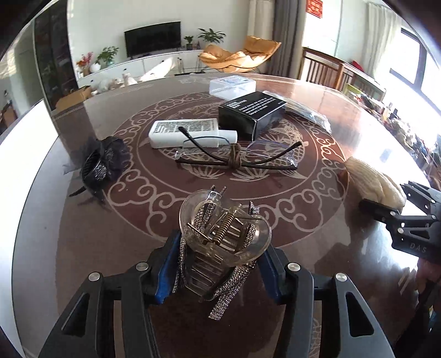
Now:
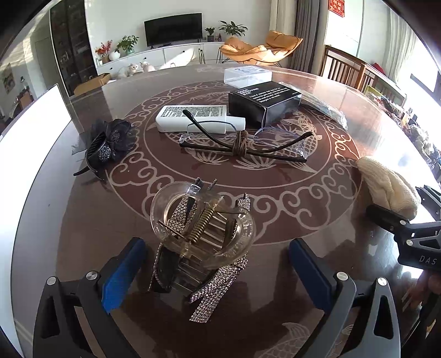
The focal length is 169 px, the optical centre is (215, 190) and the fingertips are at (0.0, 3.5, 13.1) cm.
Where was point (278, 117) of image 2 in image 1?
[265, 127]
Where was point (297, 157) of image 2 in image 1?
[288, 166]
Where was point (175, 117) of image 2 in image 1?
[168, 132]
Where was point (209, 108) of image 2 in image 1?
[200, 123]
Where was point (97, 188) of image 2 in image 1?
[95, 208]
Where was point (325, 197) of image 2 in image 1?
[317, 200]
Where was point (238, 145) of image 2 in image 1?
[233, 158]
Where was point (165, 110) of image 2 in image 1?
[157, 125]
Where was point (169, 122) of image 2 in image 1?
[162, 138]
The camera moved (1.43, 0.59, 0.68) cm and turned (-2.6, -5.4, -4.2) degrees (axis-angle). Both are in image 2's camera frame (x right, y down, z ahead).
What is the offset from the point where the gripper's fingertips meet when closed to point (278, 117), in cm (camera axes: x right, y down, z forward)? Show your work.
Same point in image 1: (265, 127)
Lens distortion: too large to triangulate
Depth: about 19.6 cm
Right of the camera: about 8.1 cm
Down from the camera: about -9.6 cm
Offset = (right, down, depth) - fingertips = (8.1, -9.6, 19.6) - (0.0, 3.5, 13.1) = (8.1, -13.1, 6.5) cm
Would the fingertips close on that exact spot? no
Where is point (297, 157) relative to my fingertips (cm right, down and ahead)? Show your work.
Same point in image 1: (288, 166)
Lens distortion: too large to triangulate
Depth: about 15.7 cm
Right of the camera: about 8.3 cm
Down from the camera: about -3.4 cm
Offset = (right, down, depth) - fingertips = (8.3, -3.4, 15.7) - (0.0, 3.5, 13.1) = (8.3, -6.9, 2.6) cm
Would the fingertips close on that exact spot? no
